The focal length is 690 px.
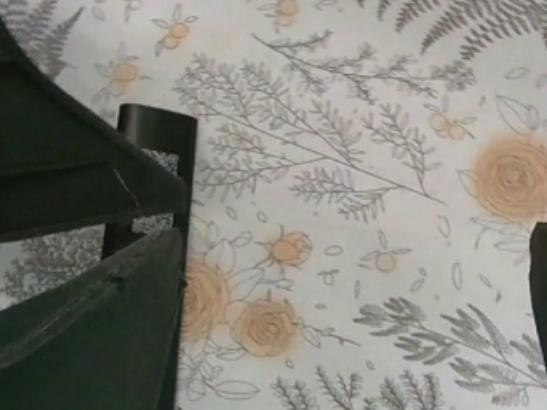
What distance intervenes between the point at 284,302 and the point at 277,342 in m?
0.02

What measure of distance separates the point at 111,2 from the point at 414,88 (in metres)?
0.18

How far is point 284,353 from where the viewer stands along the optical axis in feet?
1.08

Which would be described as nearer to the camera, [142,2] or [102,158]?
[102,158]

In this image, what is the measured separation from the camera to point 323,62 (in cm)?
36.2

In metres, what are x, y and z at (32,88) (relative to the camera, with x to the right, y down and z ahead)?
(-0.083, -0.041, 0.247)

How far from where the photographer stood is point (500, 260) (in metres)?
0.32

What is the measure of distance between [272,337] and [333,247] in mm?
51

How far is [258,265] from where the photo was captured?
34.1 cm

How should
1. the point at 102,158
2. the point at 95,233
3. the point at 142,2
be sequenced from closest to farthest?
the point at 102,158 < the point at 95,233 < the point at 142,2

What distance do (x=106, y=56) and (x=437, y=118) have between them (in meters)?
0.18

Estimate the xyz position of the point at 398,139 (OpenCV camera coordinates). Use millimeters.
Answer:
(64, -33, 344)

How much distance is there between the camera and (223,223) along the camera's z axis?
1.144 feet

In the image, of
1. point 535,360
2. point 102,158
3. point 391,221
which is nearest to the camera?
point 102,158

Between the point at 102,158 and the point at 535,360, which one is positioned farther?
the point at 535,360

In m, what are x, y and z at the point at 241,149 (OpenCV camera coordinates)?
(-0.016, -0.029, 0.357)

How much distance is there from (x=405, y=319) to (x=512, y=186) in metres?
0.08

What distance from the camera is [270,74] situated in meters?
0.36

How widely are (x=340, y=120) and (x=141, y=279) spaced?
240 mm

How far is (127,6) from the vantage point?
389 mm

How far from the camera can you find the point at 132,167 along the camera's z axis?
27.2 centimetres

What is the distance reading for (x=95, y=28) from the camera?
0.39 m

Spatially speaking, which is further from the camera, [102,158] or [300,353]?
[300,353]
